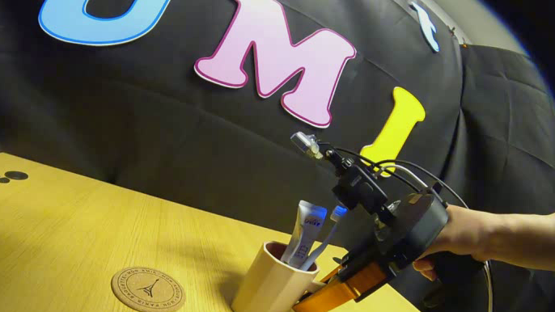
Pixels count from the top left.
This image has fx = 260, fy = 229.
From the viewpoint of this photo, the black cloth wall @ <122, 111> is 474 mm away.
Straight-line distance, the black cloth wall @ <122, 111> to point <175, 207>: 284 mm.
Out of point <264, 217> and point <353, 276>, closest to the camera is point <353, 276>.
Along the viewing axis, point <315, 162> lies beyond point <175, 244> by 303 mm.
